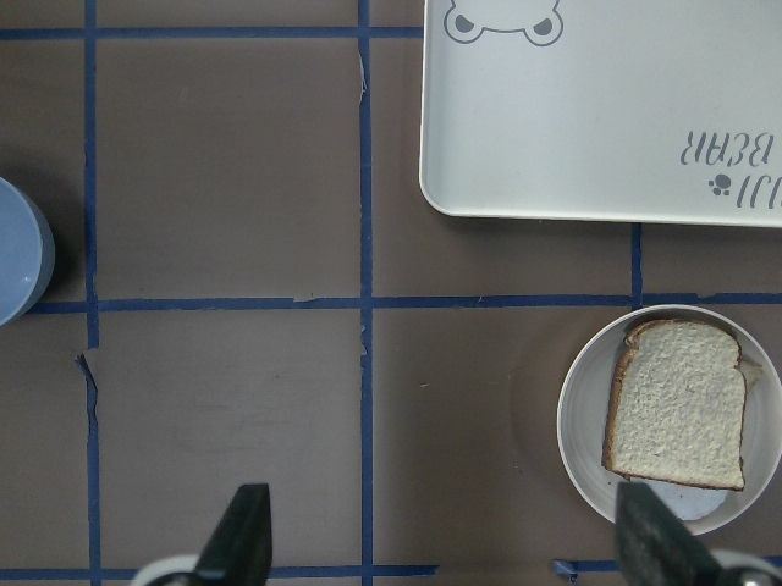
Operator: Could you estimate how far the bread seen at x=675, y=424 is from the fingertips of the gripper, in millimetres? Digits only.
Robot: 384
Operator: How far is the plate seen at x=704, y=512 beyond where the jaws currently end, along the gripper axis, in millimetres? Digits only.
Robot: 311
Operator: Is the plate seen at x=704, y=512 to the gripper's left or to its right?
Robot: right
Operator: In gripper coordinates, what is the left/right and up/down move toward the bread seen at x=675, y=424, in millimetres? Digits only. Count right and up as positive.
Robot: (221, -83)
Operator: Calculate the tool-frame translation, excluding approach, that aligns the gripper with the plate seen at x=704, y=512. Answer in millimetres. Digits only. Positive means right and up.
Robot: (255, -165)
